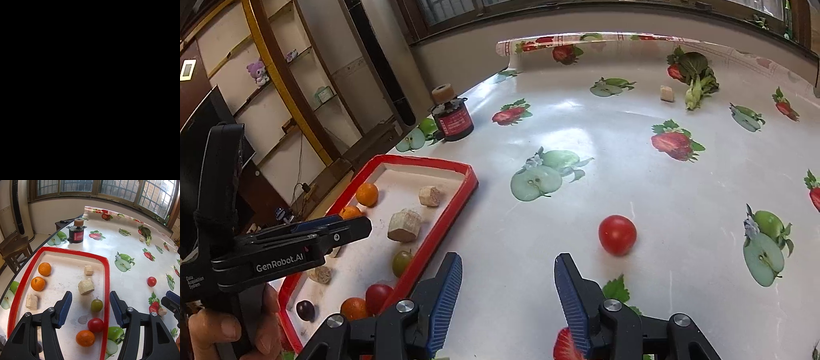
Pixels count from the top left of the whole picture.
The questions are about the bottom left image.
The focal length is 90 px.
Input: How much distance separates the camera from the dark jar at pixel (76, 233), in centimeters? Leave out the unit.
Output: 28.1
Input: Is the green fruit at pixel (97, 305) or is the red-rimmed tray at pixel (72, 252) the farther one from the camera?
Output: red-rimmed tray
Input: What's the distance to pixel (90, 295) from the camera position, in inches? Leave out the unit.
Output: 7.7
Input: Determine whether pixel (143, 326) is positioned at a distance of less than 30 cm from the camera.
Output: Yes
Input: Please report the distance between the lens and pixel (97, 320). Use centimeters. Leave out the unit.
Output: 14.1
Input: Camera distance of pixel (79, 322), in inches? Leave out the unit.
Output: 6.1
